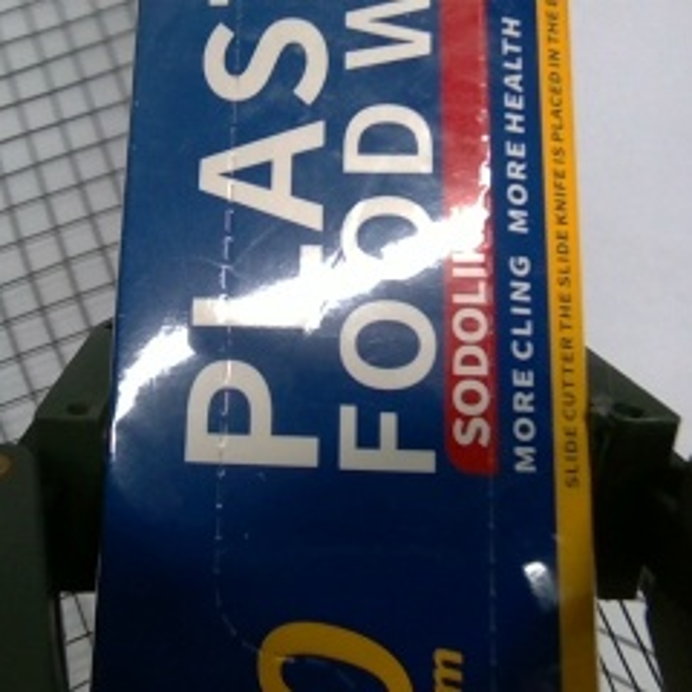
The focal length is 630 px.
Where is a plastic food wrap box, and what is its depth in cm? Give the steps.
Pixel: (347, 523)
Edge pixels: (116, 345), (580, 345)
Apparent size = 580 − 116 = 464 px
Actual size ≈ 5.5 cm
Distance = focal length × actual size ÷ apparent size = 630 × 5.5 ÷ 464 = 7.5 cm
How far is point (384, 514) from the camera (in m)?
0.070
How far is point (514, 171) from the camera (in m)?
0.075
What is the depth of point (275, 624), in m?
0.070
